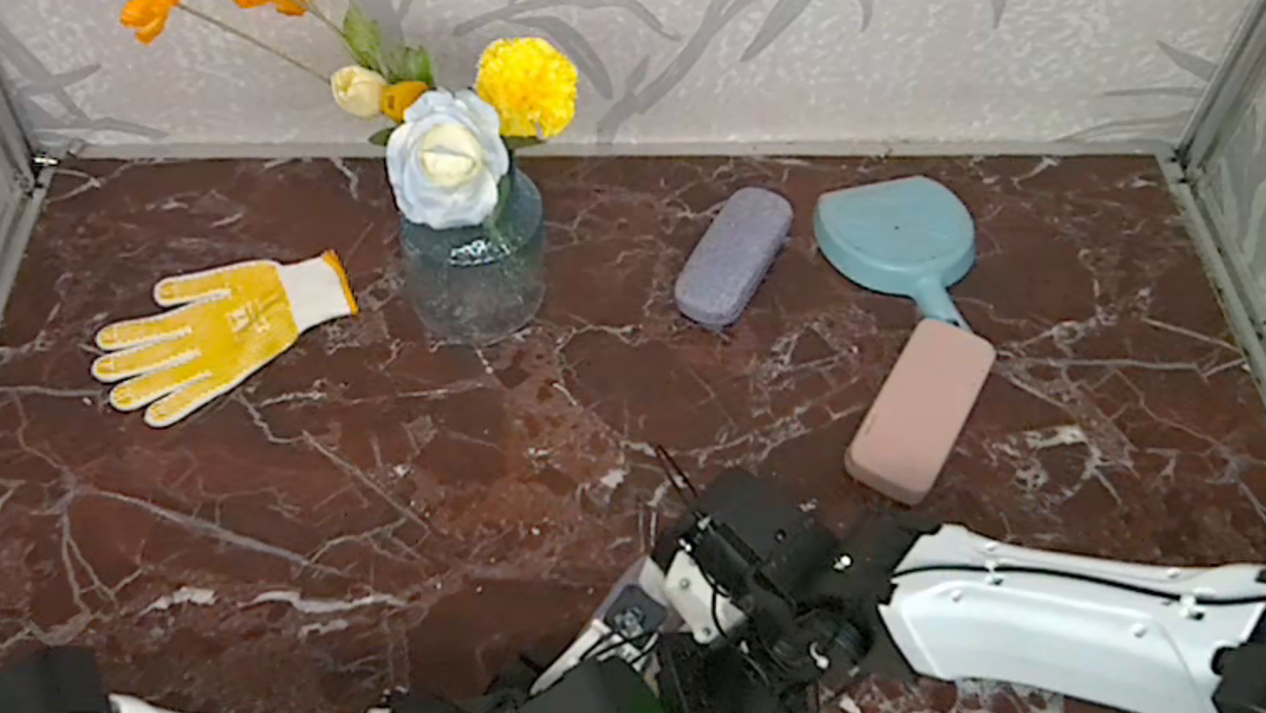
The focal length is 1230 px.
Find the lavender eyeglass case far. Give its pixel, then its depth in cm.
(741, 239), 112.3 cm
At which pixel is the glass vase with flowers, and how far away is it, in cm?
(466, 200), 78.0 cm
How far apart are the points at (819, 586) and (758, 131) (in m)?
0.69
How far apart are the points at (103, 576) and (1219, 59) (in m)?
1.10
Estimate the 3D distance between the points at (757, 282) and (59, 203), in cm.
67.9
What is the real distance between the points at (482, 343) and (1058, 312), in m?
0.52
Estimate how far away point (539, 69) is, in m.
0.86
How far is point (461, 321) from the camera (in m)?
1.10
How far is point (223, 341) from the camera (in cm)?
108.4
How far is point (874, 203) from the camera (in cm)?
118.8
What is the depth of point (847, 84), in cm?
122.4
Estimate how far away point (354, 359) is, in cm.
108.3
